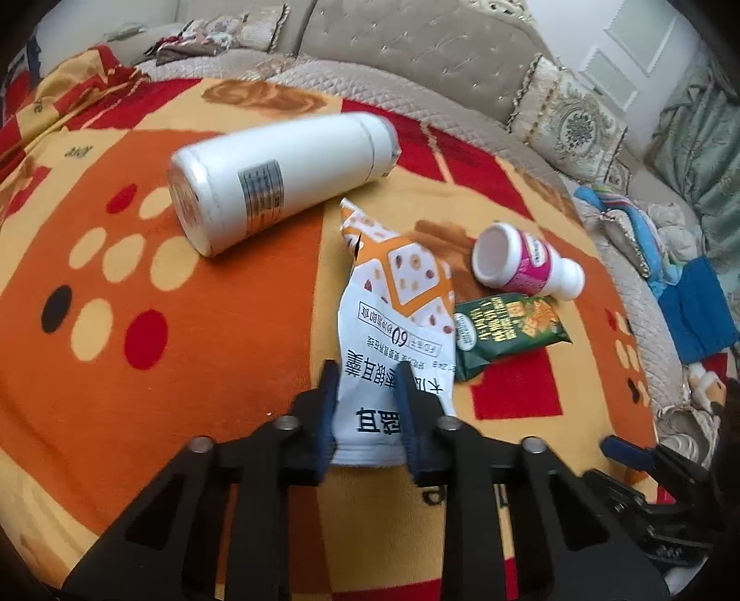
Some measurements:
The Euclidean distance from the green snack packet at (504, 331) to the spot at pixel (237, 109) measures thirty-six centimetres.
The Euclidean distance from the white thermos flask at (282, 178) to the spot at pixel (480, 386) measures sixteen centimetres.
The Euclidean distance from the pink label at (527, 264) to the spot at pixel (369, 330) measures thirteen centimetres.
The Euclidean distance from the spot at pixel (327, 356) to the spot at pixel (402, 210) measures fourteen centimetres.
